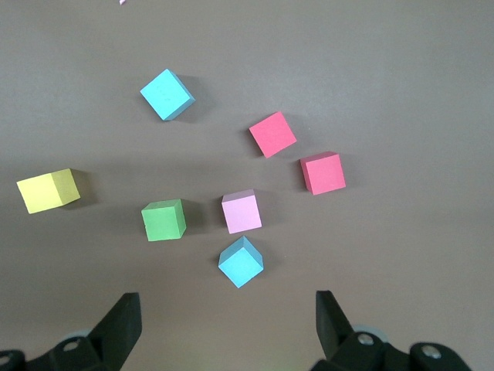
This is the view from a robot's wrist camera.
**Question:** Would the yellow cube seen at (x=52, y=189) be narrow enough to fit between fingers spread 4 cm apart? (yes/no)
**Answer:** no

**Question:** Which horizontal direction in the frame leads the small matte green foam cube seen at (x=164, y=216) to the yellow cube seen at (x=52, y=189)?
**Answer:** left

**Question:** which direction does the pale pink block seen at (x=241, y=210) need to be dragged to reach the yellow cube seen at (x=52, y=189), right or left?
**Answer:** left

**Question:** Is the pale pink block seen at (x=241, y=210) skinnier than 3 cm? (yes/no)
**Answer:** no

